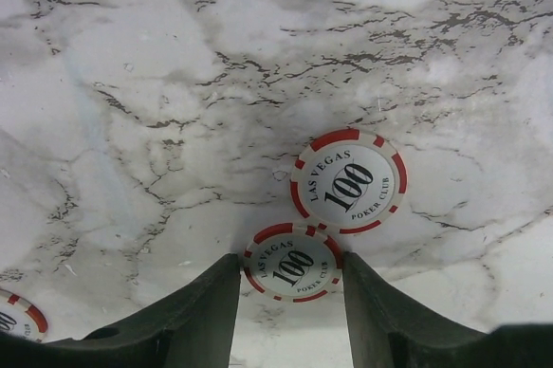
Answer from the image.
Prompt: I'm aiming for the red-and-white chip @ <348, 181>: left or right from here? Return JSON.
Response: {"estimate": "right"}

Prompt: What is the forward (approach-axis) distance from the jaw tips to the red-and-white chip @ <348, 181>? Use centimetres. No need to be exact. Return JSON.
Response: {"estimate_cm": 1}

